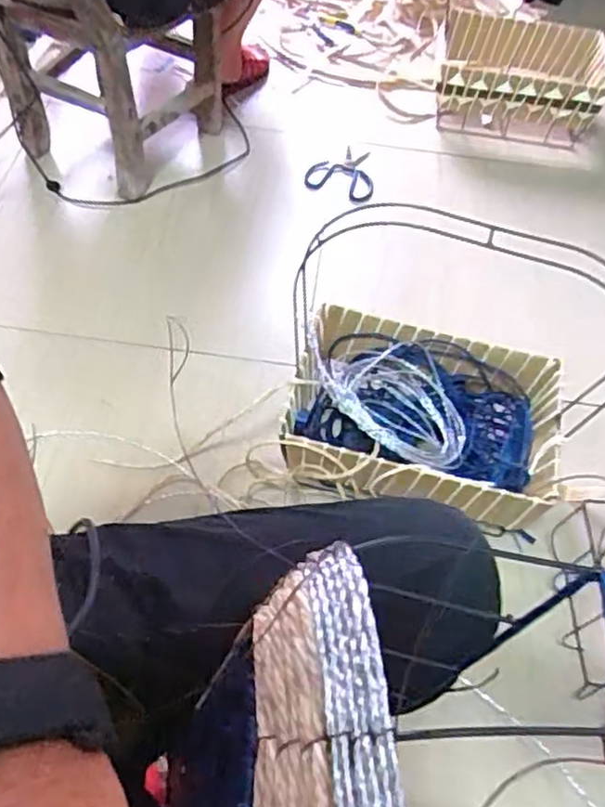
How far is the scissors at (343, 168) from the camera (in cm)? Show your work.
Edges: (303, 181), (373, 181)
Real size across the view: about 13.5 cm
Apparent size = 373 - 303 = 70 px
Focal length: about 680 px
Depth = focal length * real size / apparent size = 680 * 13.5 / 70 = 131.1 cm
